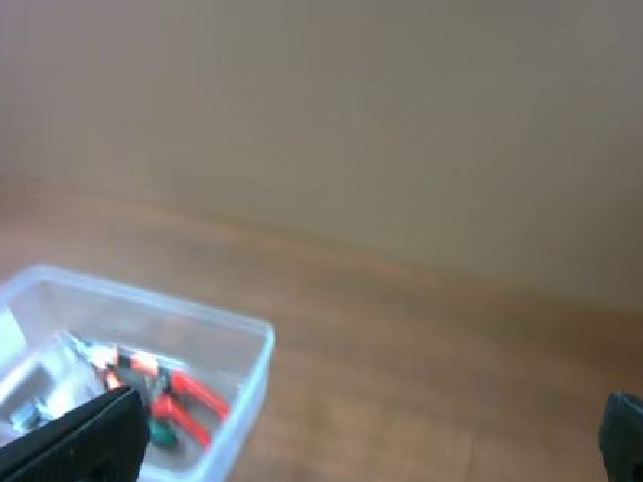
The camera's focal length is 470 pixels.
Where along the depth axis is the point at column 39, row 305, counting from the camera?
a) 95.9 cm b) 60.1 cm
b)
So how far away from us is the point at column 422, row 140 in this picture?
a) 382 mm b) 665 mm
b)
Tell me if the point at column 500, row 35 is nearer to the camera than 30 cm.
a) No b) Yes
a)
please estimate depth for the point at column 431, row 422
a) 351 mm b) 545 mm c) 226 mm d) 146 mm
b)
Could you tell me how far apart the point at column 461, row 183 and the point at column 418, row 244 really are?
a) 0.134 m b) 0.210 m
a)
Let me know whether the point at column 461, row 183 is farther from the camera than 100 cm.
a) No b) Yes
a)
